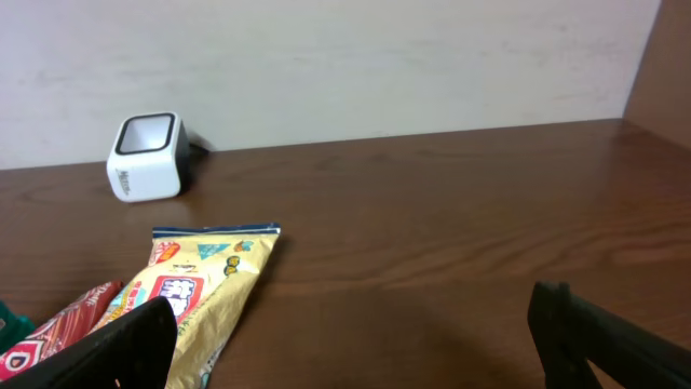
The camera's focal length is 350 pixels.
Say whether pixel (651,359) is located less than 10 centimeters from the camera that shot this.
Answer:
Yes.
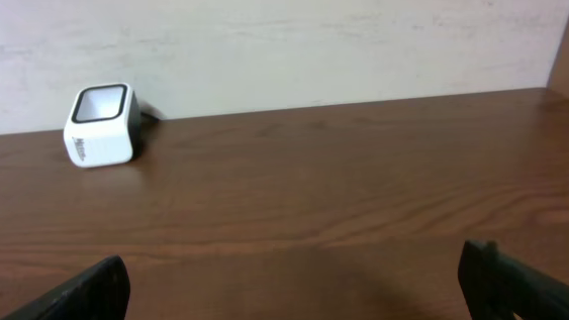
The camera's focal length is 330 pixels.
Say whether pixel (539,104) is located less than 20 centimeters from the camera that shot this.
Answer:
No.
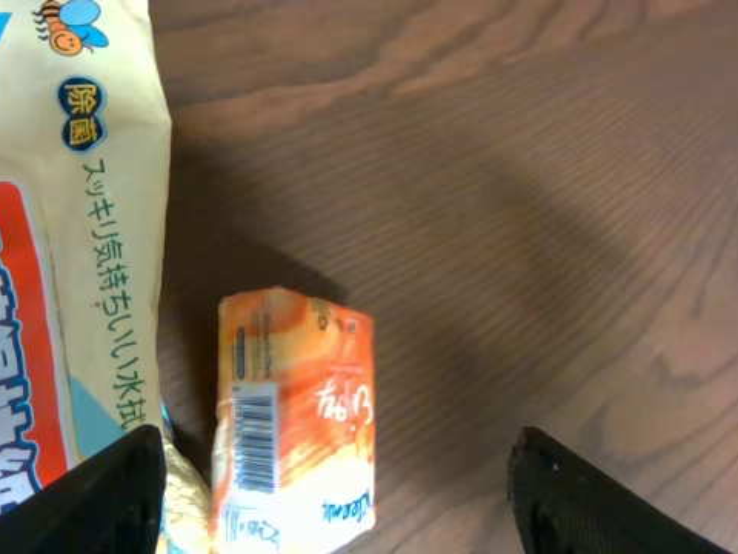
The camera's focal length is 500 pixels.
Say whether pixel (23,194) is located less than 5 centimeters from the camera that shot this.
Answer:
No.
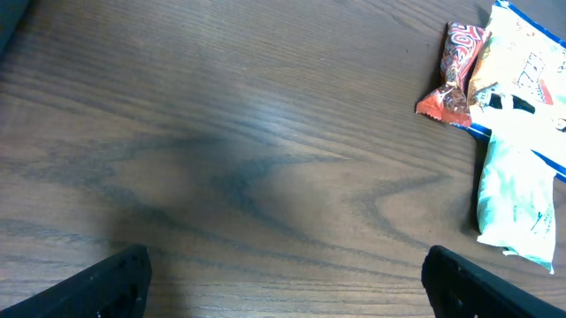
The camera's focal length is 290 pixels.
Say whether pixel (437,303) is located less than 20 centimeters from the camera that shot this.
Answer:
Yes.
